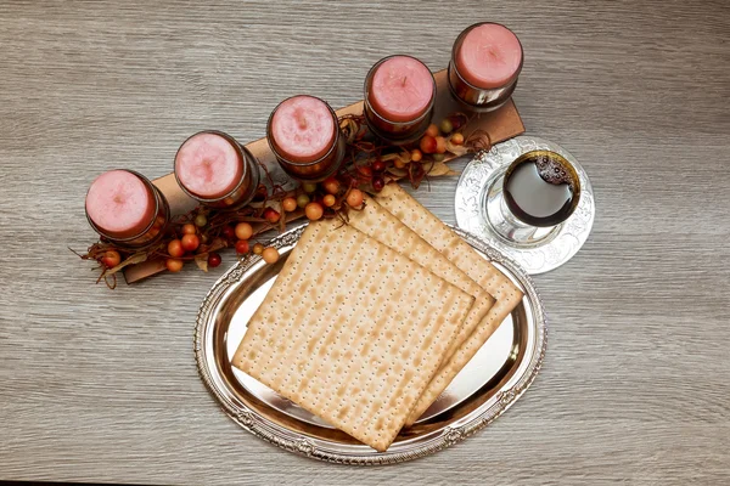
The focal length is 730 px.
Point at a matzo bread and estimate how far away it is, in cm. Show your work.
Location: (352, 331)
Edge pixels: (250, 321), (449, 343)
Size in pixels = sqrt((449 - 250)^2 + (343 - 321)^2) = 200 px
Physical size: about 18.4 cm
Distance from the camera = focal length * physical size / size in pixels = 730 * 18.4 / 200 = 67.2 cm
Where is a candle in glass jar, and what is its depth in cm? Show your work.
Location: (399, 99)
Edge pixels: (396, 142), (402, 56)
Size in pixels = sqrt((402 - 396)^2 + (142 - 56)^2) = 86 px
Physical size: about 7.3 cm
Distance from the camera = focal length * physical size / size in pixels = 730 * 7.3 / 86 = 62.0 cm
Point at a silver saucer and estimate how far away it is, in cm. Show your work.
Location: (551, 238)
Edge pixels: (467, 165), (578, 249)
Size in pixels = sqrt((578 - 467)^2 + (249 - 165)^2) = 139 px
Physical size: about 13.2 cm
Distance from the camera = focal length * physical size / size in pixels = 730 * 13.2 / 139 = 69.3 cm
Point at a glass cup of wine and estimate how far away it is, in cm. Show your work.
Location: (533, 198)
Edge pixels: (499, 235), (567, 160)
Size in pixels = sqrt((567 - 499)^2 + (235 - 160)^2) = 101 px
Physical size: about 9.1 cm
Distance from the camera = focal length * physical size / size in pixels = 730 * 9.1 / 101 = 65.8 cm
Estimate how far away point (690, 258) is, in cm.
70.7
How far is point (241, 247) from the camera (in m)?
0.658
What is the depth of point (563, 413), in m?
0.693
